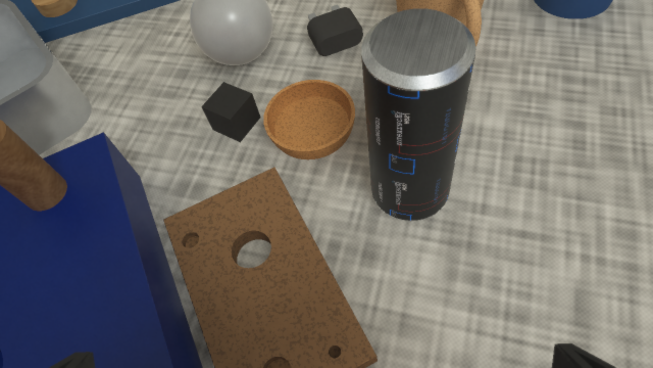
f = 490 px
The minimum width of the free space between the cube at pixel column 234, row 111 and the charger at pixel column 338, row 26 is 76mm.
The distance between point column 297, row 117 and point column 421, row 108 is 171mm.
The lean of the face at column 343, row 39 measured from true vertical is 0 deg.
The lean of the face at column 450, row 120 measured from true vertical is 0 deg.
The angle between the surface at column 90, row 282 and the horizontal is 0 deg.
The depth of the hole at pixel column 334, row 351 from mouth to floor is 8mm.
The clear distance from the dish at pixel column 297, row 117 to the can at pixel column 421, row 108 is 32mm.
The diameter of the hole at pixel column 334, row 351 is 7mm.
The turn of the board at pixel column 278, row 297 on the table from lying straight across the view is 64 deg.
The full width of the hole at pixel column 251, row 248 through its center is 26mm.
